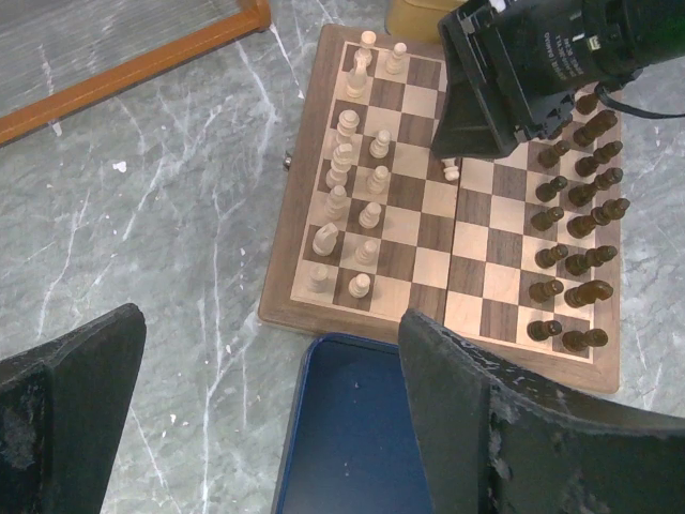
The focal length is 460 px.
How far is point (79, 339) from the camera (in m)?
0.109
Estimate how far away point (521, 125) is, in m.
0.298
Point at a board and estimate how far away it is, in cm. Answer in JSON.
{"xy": [455, 270], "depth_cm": 37.4}
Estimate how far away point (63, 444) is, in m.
0.096
